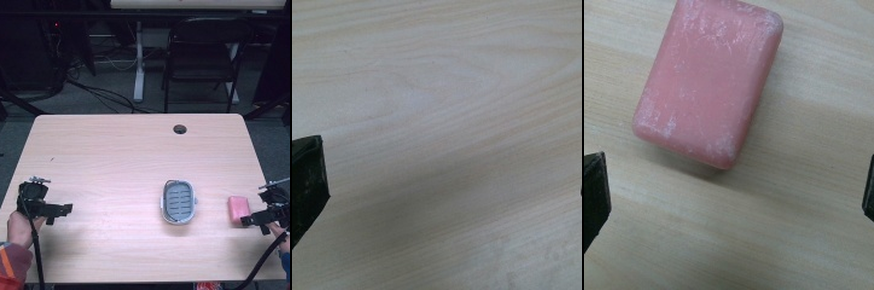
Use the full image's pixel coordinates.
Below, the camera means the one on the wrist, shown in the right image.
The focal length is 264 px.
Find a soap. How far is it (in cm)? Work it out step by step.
Location: (710, 80)
Edge pixels: (656, 56), (759, 95)
Apparent span = √((759 − 656)² + (95 − 56)²) = 110 px
Physical span ≈ 5.1 cm
Depth = focal length × physical span / apparent span = 264 × 5.1 / 110 = 12.2 cm
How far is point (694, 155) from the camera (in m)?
0.12
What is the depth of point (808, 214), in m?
0.14
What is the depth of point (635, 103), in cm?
15.4
